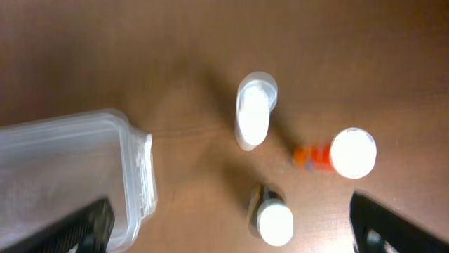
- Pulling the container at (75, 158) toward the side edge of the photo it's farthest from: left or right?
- Right.
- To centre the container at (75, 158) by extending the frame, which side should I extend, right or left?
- Left.
